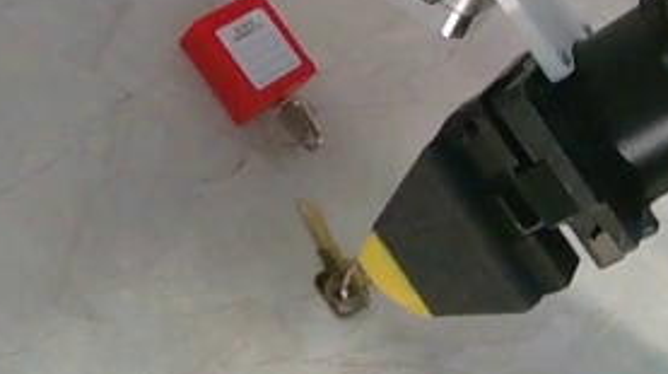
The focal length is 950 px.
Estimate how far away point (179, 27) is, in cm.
40.6
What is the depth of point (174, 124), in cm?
38.7
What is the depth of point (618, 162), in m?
0.29
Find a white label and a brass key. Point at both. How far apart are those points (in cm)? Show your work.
White label: pixel (254, 39), depth ≈ 39.8 cm
Brass key: pixel (343, 285), depth ≈ 39.4 cm
Offset across the image ≈ 10.9 cm
Depth offset = 39.8 - 39.4 = 0.4 cm
Distance = √(offset across the image² + depth offset²) = √(10.9² + 0.4²) = 10.9 cm
